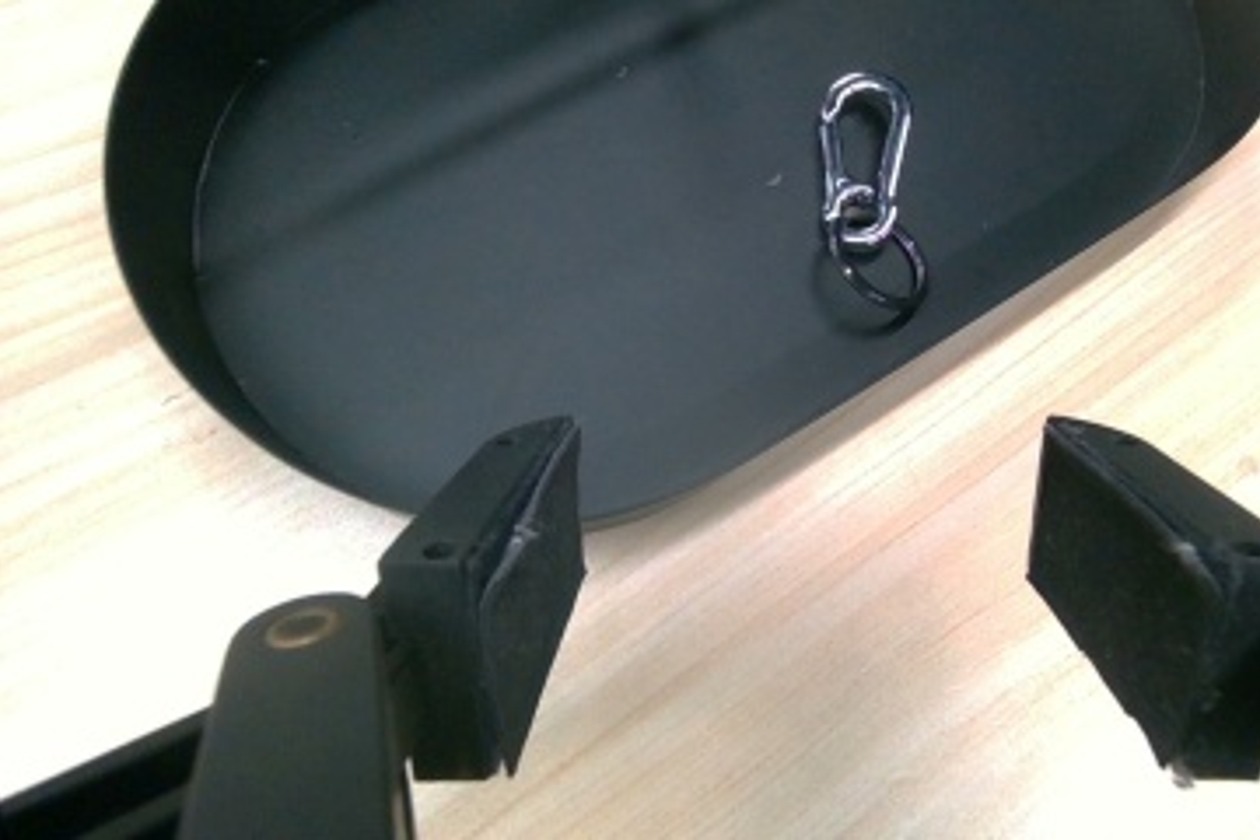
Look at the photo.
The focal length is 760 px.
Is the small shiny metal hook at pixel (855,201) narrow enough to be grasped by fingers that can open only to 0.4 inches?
no

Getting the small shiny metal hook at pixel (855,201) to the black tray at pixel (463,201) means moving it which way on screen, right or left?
left

